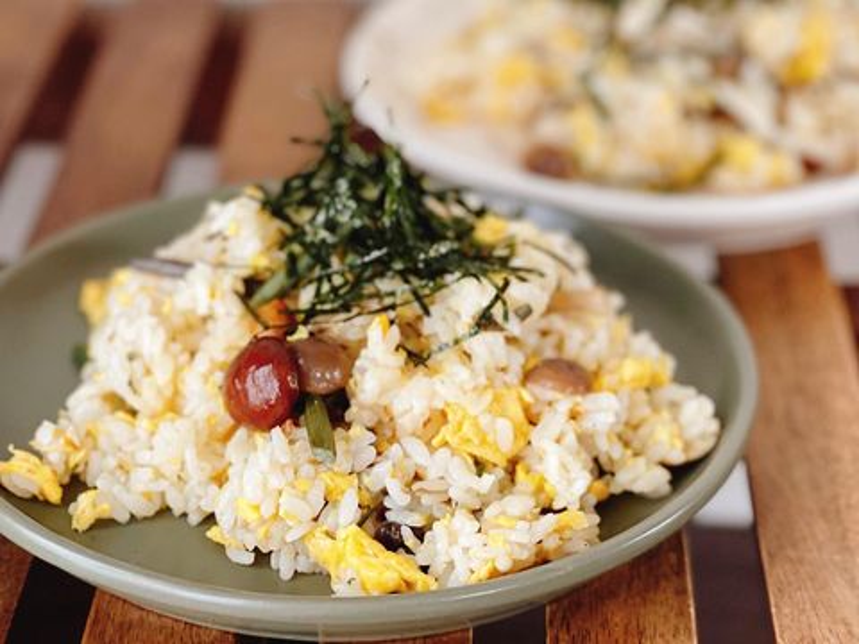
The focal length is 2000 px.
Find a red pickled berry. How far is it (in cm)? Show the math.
Position in the image: (262, 383)
Endpoints: (251, 426), (274, 338)
Size in the image = sqrt((274 - 251)^2 + (426 - 338)^2) = 91 px
Actual size ≈ 2.4 cm
Distance from the camera = focal length * actual size / size in the image = 2000 * 2.4 / 91 = 52.7 cm
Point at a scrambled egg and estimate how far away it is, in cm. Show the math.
Position in the image: (365, 562)
Endpoints: (305, 537), (433, 587)
Size in the image = sqrt((433 - 305)^2 + (587 - 537)^2) = 137 px
Actual size ≈ 3.4 cm
Distance from the camera = focal length * actual size / size in the image = 2000 * 3.4 / 137 = 49.6 cm
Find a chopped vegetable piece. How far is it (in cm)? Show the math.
Position in the image: (319, 430)
Endpoints: (310, 396), (328, 462)
Size in the image = sqrt((328 - 310)^2 + (462 - 396)^2) = 68 px
Actual size ≈ 1.8 cm
Distance from the camera = focal length * actual size / size in the image = 2000 * 1.8 / 68 = 52.9 cm
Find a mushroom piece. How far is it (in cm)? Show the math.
Position in the image: (559, 376)
Endpoints: (525, 374), (591, 380)
Size in the image = sqrt((591 - 525)^2 + (380 - 374)^2) = 66 px
Actual size ≈ 1.8 cm
Distance from the camera = focal length * actual size / size in the image = 2000 * 1.8 / 66 = 54.5 cm
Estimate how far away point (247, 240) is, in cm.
56.5
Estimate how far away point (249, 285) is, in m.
0.566
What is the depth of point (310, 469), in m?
0.514
